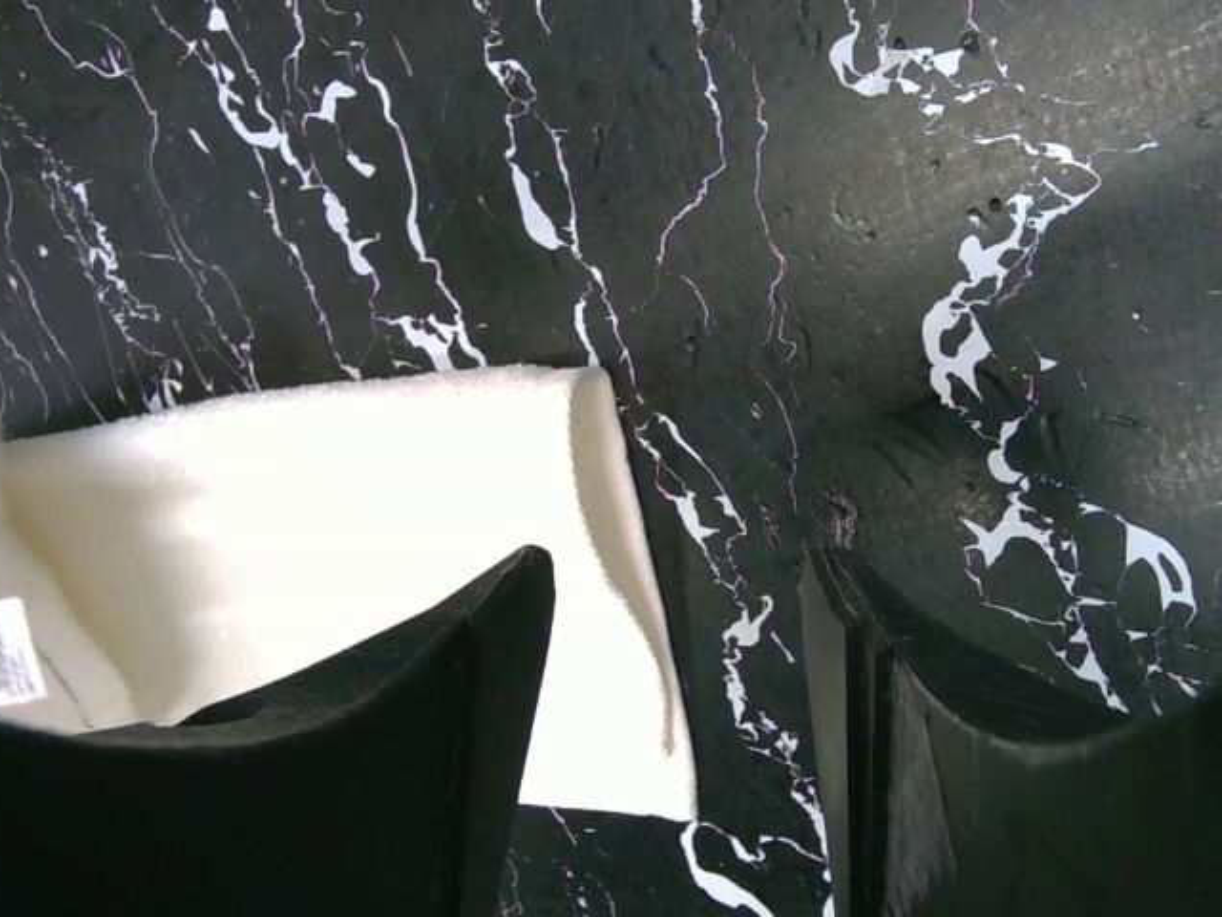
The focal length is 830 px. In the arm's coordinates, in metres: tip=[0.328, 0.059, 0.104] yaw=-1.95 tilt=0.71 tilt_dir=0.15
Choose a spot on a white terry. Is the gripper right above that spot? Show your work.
White terry: pixel (256, 524)
Going straight down, the gripper lands at: (815, 444)
Error right in the picture ≈ -0.206 m
Error up in the picture ≈ -0.047 m
Picture right, in the arm's axes = (cos(yaw), sin(yaw)) = (cos(-1.95), sin(-1.95)) = (-0.370, -0.929)
Picture up, in the arm's axes = (-sin(yaw), cos(yaw)) = (0.929, -0.370)
Move = error right × picture right + error up × picture up = -0.206 × (-0.370, -0.929) + (-0.047) × (0.929, -0.370) = (0.033, 0.209) m
Goal = tip + move = (0.328, 0.059) + (0.033, 0.209) = (0.361, 0.268) m
Distance to move = √(0.033² + 0.209²) = 0.212 m
Lined up (within 0.02 m)? 0.212 ≥ 0.02, so no
